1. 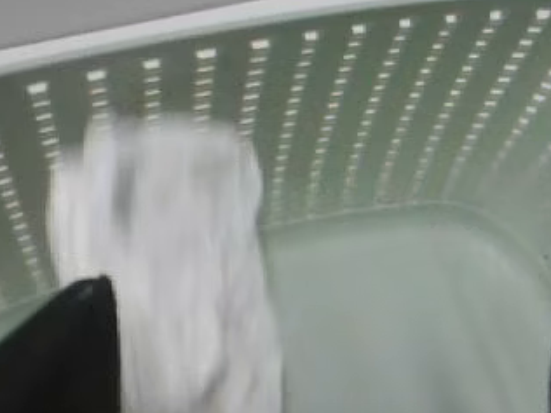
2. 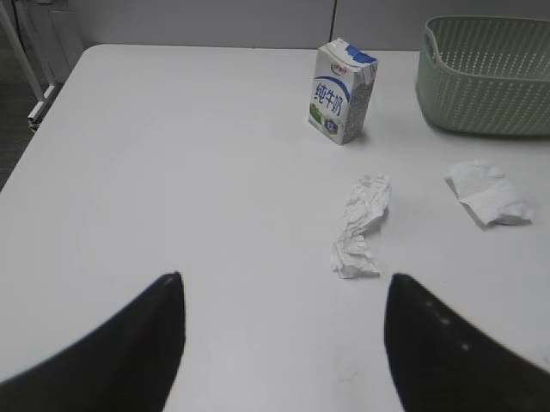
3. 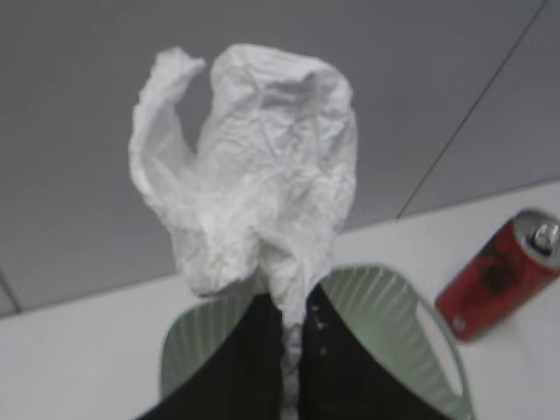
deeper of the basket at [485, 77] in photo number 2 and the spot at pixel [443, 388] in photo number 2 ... the basket at [485, 77] in photo number 2
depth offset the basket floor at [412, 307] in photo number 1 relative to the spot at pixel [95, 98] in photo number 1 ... 0.07 metres
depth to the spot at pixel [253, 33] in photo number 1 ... 0.17 metres
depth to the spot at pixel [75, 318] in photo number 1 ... 0.11 metres
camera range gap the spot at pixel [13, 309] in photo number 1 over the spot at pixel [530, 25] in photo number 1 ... 0.05 metres
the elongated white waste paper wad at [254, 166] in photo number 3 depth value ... 0.10 metres
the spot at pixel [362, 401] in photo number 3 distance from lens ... 0.06 metres
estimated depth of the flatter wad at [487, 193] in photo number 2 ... 0.46 metres
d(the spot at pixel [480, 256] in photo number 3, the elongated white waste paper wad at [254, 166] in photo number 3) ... 0.38 metres
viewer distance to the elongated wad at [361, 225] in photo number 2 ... 0.42 metres
